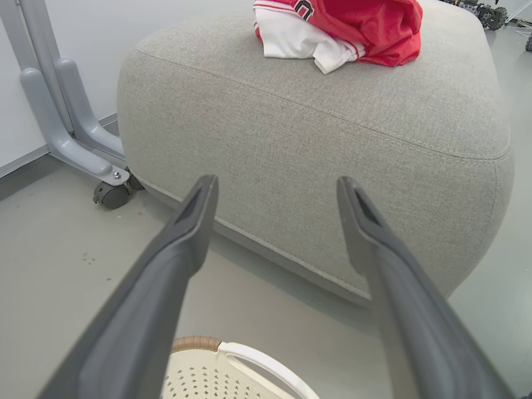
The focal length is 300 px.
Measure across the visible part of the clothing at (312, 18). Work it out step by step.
True size ≈ 19.4 cm
Edge pixels: (254, 25), (419, 7)
Apparent size = √((419 - 254)² + (25 - 7)²) = 166 px
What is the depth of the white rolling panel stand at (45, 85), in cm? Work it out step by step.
True size ≈ 10.6 cm
Edge pixels: (26, 95), (77, 70)
Apparent size = √((77 - 26)² + (95 - 70)²) = 57 px
Distance from the camera = focal length · true size / apparent size = 300 · 10.6 / 57 = 55.8 cm
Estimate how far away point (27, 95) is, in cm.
53.9
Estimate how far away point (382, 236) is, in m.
0.080
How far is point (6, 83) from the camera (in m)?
0.505
